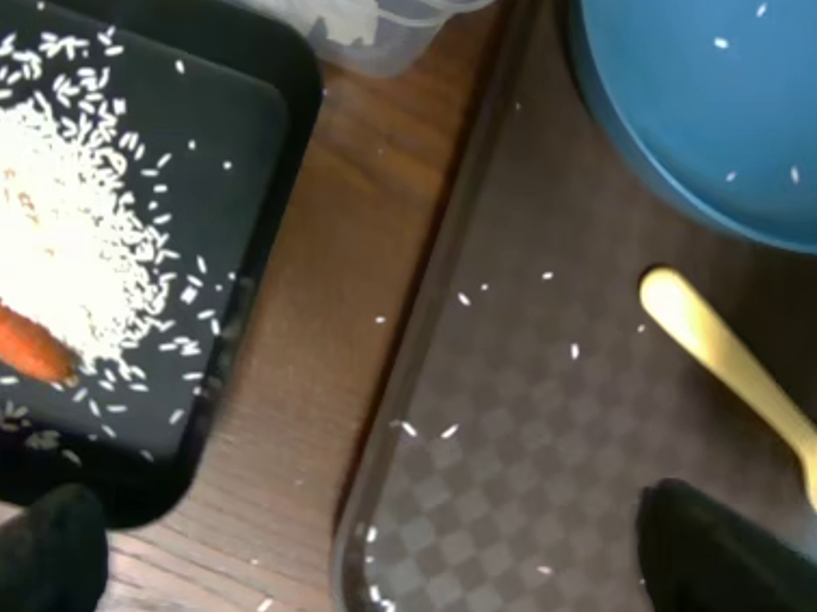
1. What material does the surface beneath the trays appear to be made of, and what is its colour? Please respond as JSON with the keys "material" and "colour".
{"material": "wood", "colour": "brown"}
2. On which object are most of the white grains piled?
The black tray
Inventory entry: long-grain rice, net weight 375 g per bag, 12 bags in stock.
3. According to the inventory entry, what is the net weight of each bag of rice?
375 g
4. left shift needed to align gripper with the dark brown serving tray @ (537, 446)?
Nope
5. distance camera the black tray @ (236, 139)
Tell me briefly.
Relative to the camera, the black tray @ (236, 139) sits at a depth of 28.7 centimetres.
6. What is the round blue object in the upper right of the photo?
A bowl
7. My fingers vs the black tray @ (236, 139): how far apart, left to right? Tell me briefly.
Relative to the jaws, the side-to-side position of the black tray @ (236, 139) is 5.3 centimetres left.
